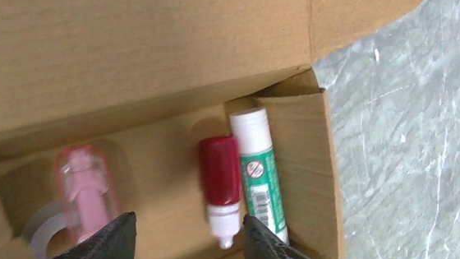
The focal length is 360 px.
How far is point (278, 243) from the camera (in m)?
0.108
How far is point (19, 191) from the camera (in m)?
0.159
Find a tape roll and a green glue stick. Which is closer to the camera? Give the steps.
Tape roll: at (47, 223), depth ≈ 16.1 cm
Green glue stick: at (247, 122), depth ≈ 18.3 cm
Depths: 16.1 < 18.3
Answer: tape roll
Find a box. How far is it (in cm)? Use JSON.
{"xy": [15, 68], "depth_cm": 10.7}
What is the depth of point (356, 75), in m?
0.232
